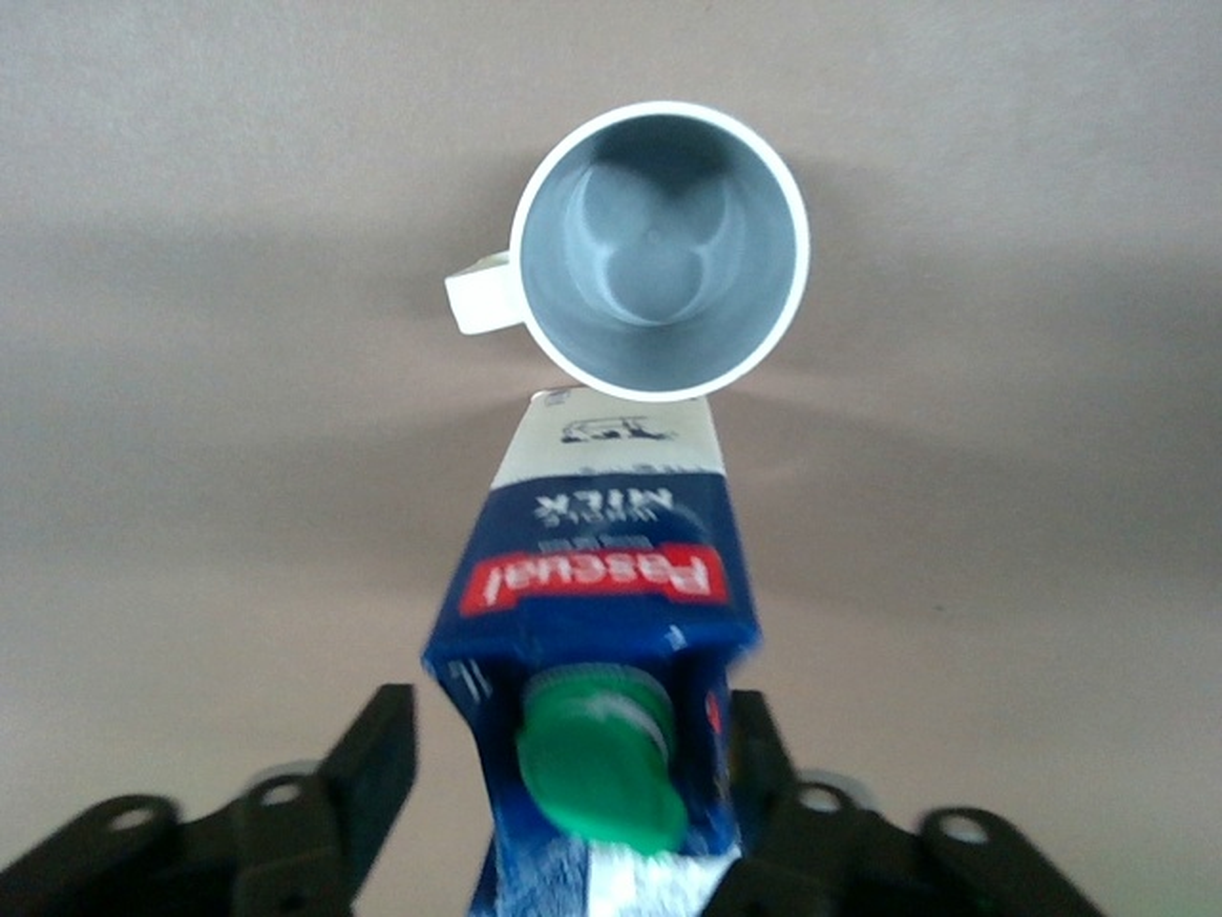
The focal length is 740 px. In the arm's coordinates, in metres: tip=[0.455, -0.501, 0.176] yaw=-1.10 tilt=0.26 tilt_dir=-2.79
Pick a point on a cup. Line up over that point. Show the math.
Cup: pixel (655, 266)
Spot straight below the gripper: (570, 746)
Error right in the picture ≈ 0.023 m
Error up in the picture ≈ 0.089 m
Picture right, in the arm's axes = (cos(yaw), sin(yaw)) = (cos(-1.10), sin(-1.10)) = (0.454, -0.891)
Picture up, in the arm's axes = (-sin(yaw), cos(yaw)) = (0.891, 0.454)
Move = error right · picture right + error up · picture up = 0.023 · (0.454, -0.891) + 0.089 · (0.891, 0.454) = (0.090, 0.020) m
Target = tip + move = (0.455, -0.501) + (0.090, 0.020) = (0.545, -0.481) m
Length of the move = √(0.090² + 0.020²) = 0.092 m
Lined up before the move (within 0.02 m)? 0.092 ≥ 0.02, so no
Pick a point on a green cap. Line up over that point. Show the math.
Green cap: pixel (596, 740)
Spot straight below the gripper: (570, 746)
Error right in the picture ≈ 0.007 m
Error up in the picture ≈ 0.021 m
Picture right, in the arm's axes = (cos(yaw), sin(yaw)) = (cos(-1.10), sin(-1.10)) = (0.454, -0.891)
Picture up, in the arm's axes = (-sin(yaw), cos(yaw)) = (0.891, 0.454)
Move = error right · picture right + error up · picture up = 0.007 · (0.454, -0.891) + 0.021 · (0.891, 0.454) = (0.022, 0.003) m
Target = tip + move = (0.455, -0.501) + (0.022, 0.003) = (0.477, -0.498) m
Length of the move = √(0.022² + 0.003²) = 0.022 m
Lined up before the move (within 0.02 m)? 0.022 ≥ 0.02, so no
